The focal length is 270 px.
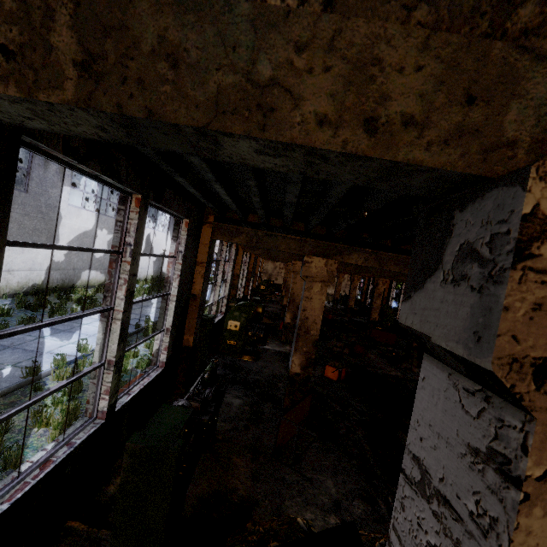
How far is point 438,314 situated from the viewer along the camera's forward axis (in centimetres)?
96

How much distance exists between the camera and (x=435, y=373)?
114 cm

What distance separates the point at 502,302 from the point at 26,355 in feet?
33.8

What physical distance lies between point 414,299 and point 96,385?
4.32 meters

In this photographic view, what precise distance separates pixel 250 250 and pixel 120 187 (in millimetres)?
9420

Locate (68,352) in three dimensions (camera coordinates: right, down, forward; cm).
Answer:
(-606, 234, 810)

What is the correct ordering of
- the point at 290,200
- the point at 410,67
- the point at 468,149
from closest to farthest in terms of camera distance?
the point at 410,67, the point at 468,149, the point at 290,200

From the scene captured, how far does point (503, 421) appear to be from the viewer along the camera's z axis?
791mm

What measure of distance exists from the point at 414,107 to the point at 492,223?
0.40 meters

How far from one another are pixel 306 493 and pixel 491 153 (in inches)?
211

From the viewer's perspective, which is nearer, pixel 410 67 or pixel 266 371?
pixel 410 67

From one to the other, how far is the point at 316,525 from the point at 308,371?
3083mm

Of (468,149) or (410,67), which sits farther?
(468,149)

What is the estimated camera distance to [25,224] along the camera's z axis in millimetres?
12789

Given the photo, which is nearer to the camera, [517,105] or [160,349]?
[517,105]

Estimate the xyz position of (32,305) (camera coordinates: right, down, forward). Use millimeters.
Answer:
(-9945, 1320, 11266)

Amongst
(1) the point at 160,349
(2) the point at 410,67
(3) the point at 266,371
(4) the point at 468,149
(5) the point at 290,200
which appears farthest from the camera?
(3) the point at 266,371

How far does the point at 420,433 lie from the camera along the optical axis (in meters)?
1.16

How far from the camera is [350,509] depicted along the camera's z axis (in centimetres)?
429

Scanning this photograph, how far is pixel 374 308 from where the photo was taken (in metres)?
18.6

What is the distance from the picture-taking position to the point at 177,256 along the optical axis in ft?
18.7

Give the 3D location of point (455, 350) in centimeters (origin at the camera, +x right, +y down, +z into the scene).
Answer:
(56, 24, 85)

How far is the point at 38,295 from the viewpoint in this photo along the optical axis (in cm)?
1364
